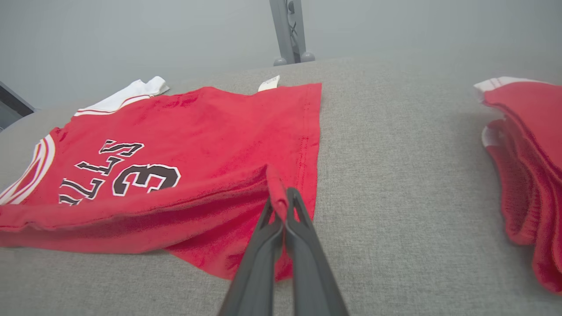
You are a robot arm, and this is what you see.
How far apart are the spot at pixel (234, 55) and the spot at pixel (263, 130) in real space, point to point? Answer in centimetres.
49cm
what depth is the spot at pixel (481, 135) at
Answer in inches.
8in
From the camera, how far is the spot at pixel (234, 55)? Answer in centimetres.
61cm
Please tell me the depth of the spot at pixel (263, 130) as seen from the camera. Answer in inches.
9in
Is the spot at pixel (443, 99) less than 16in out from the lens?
yes
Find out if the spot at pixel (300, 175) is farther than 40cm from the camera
no
